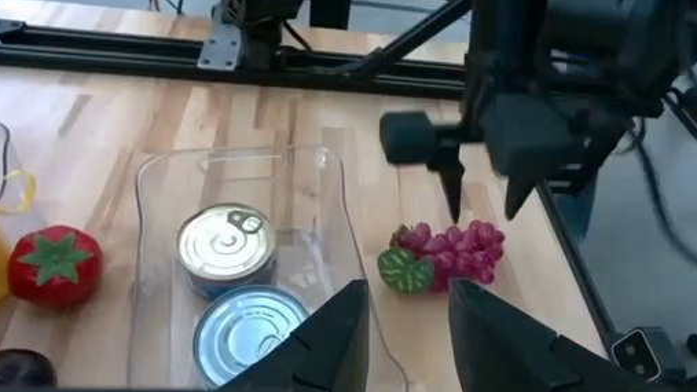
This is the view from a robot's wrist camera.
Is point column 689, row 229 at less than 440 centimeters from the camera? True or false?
true
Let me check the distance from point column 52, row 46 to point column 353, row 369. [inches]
29.3 inches
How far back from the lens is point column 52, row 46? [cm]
64.5 centimeters
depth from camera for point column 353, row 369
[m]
0.073 meters
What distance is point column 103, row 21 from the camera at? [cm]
71.1 centimeters
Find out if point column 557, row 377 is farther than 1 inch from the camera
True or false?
true
